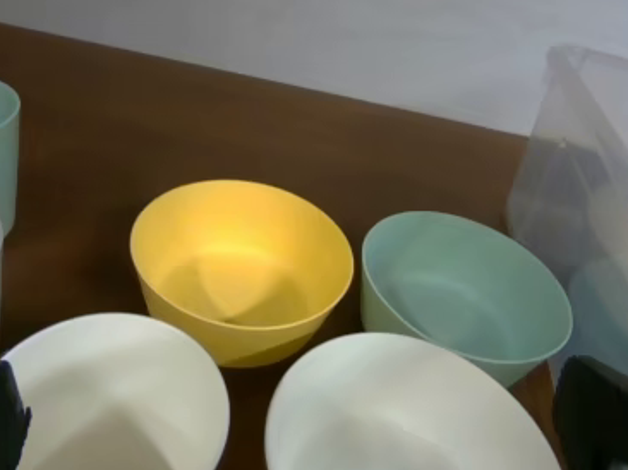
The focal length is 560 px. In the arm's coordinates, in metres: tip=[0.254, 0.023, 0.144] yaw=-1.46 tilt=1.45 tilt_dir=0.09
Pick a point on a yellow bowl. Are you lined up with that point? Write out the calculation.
Yellow bowl: at (242, 253)
Where the gripper would land if lowered straight down: below the picture
Gap right in the picture ~ -0.004 m
Gap up in the picture ~ 0.218 m
Picture right, in the arm's axes = (cos(yaw), sin(yaw)) = (cos(-1.46), sin(-1.46)) = (0.111, -0.994)
Picture up, in the arm's axes = (-sin(yaw), cos(yaw)) = (0.994, 0.111)
Move = gap right * picture right + gap up * picture up = -0.004 * (0.111, -0.994) + 0.218 * (0.994, 0.111) = (0.216, 0.028) m
Goal = tip + move = (0.254, 0.023) + (0.216, 0.028) = (0.470, 0.051) m
Length of the move = sqrt(0.216**2 + 0.028**2) = 0.218 m
Lined up (within 0.02 m)? 0.218 >= 0.02, so no
